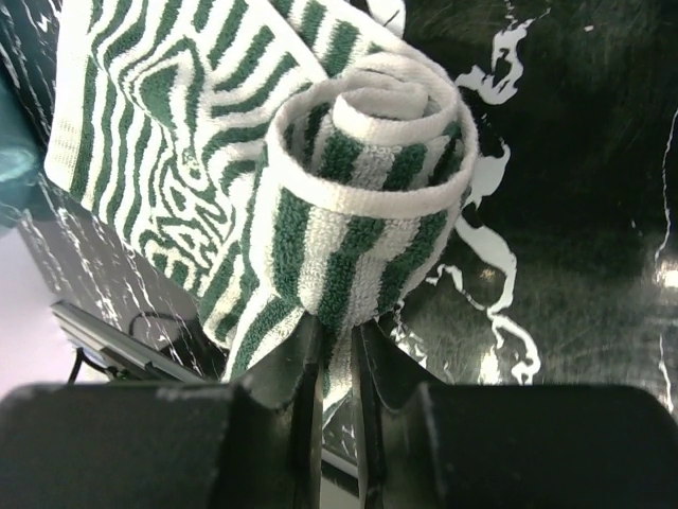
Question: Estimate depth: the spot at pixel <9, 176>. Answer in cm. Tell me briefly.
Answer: About 38.9 cm from the camera.

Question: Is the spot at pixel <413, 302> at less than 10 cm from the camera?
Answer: nope

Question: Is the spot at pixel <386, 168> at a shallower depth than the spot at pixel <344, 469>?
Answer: yep

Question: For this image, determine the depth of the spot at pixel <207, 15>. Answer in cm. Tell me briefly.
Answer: Close to 16.8 cm.

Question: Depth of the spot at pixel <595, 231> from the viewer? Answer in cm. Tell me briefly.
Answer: The camera is 12.7 cm from the spot at pixel <595, 231>.

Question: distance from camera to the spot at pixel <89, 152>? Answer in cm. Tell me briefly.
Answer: It's 25.9 cm away.

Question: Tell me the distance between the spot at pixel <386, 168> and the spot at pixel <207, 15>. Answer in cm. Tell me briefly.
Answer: Somewhere around 11.5 cm.

